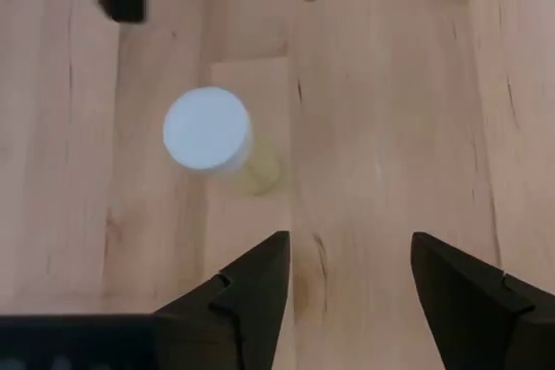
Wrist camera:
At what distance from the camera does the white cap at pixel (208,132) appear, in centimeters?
Approximately 10.1 cm.
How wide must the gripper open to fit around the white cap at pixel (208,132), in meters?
0.027 m or so.
